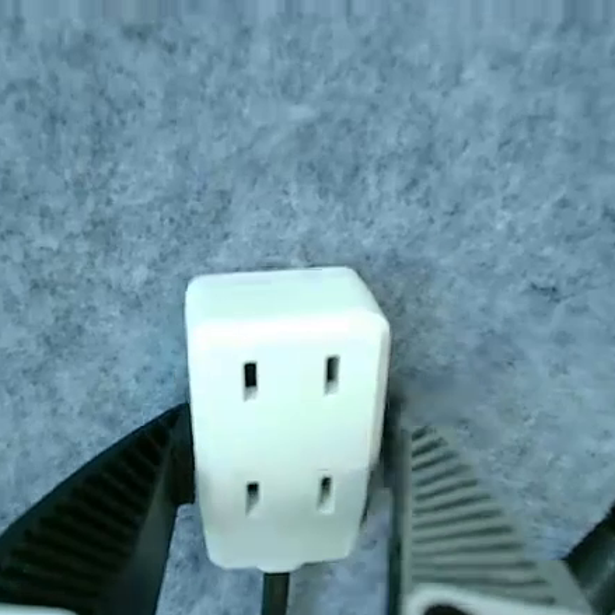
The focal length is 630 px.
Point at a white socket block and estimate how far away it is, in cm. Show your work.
Location: (290, 346)
Endpoints: (192, 426), (383, 414)
Size in pixels = sqrt((383 - 192)^2 + (426 - 414)^2) = 191 px
Physical size ≈ 3.2 cm
Distance = focal length * physical size / size in pixels = 630 * 3.2 / 191 = 10.6 cm
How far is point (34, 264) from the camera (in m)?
0.100
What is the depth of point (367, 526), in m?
0.136
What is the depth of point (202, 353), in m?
0.096
